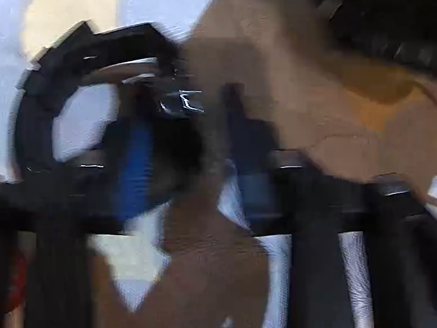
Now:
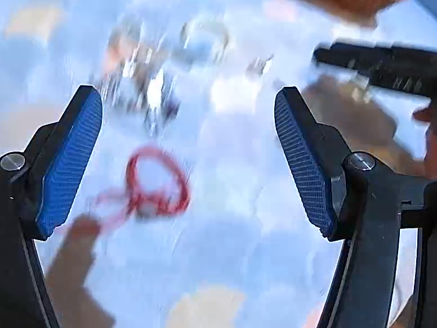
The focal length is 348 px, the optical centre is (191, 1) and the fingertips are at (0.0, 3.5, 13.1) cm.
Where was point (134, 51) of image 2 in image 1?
out of view
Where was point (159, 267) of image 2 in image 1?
out of view
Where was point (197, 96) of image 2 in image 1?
[1, 40]
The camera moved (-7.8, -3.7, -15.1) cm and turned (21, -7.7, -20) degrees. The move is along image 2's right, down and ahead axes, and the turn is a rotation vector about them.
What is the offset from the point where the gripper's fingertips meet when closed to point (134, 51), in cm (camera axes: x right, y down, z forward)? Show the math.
Same point in image 1: out of view, so can't triangulate
Depth by eye ≈ 29.9 cm
Right of the camera = (x − centre x) × depth ÷ focal length = (134 − 191) × 29.9 ÷ 348 = -4.9 cm
Down from the camera = (y − centre y) × depth ÷ focal length = (51 − 1) × 29.9 ÷ 348 = 4.3 cm
Offset = (right, down, depth) − fingertips = (-4.9, 4.3, 29.9) − (0.0, 3.5, 13.1) = (-4.9, 0.8, 16.8) cm
Would the fingertips close on that exact spot? no
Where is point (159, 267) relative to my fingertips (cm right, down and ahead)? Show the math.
Same point in image 1: out of view, so can't triangulate
Depth by eye ≈ 16.9 cm
Right of the camera ≈ -2.0 cm
Down from the camera ≈ 16.5 cm
Offset = (right, down, depth) − fingertips = (-2.0, 16.5, 16.9) − (0.0, 3.5, 13.1) = (-2.0, 13.0, 3.8) cm
Would the fingertips close on that exact spot? no
